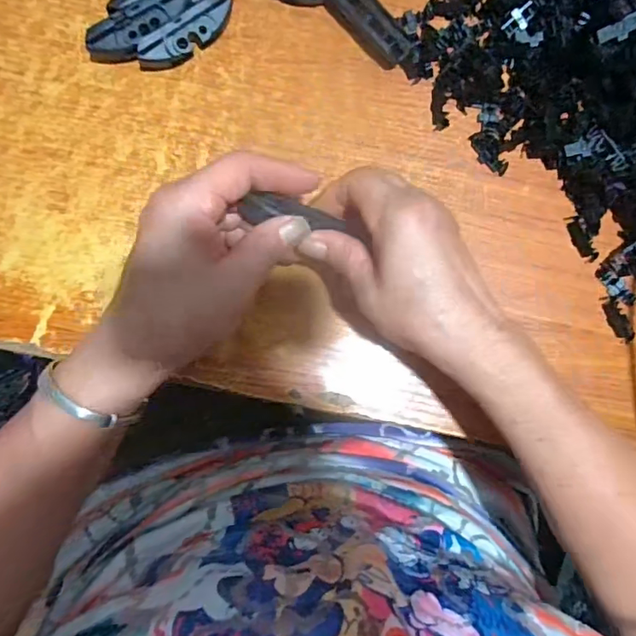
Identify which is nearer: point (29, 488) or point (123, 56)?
point (29, 488)

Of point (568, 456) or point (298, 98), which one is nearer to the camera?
point (568, 456)

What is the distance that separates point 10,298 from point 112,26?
184 millimetres

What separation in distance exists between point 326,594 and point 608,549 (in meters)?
0.150

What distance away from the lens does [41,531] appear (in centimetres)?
28.8

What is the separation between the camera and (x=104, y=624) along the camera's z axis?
23.7 centimetres

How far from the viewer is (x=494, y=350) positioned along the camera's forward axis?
0.843ft

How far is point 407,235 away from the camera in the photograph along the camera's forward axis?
25.5 centimetres

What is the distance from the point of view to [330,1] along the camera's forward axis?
348 millimetres

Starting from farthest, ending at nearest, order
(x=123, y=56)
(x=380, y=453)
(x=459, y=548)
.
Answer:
(x=380, y=453), (x=123, y=56), (x=459, y=548)

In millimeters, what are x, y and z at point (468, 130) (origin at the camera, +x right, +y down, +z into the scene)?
(108, -134, 353)

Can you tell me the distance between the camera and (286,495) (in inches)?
13.98

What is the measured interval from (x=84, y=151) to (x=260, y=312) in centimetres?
15.7

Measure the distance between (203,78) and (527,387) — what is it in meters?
0.290

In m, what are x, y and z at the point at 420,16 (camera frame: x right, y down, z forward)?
(0.074, -0.215, 0.354)

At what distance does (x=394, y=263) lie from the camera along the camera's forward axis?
25.8 cm

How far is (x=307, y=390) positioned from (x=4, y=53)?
11.73 inches

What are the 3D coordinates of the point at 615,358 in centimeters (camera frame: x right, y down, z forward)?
(21.4, 2.9, 34.7)

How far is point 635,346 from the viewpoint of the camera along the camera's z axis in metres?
0.345

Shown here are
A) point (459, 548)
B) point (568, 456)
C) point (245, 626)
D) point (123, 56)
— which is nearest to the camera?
point (245, 626)

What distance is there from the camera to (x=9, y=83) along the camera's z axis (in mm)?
352

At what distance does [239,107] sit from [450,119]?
0.147 metres

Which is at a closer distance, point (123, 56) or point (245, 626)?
point (245, 626)
